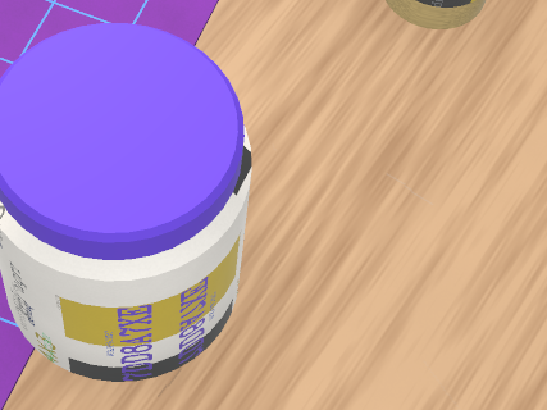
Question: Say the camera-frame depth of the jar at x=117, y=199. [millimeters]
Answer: 385

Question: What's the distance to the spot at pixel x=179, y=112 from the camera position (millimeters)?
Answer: 401

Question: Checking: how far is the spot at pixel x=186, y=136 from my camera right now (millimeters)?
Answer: 397

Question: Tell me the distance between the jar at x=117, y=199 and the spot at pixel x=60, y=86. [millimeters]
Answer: 42

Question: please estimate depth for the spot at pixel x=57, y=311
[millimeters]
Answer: 423

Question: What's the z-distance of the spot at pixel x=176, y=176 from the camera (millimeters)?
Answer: 390

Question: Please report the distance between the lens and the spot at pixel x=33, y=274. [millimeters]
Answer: 407

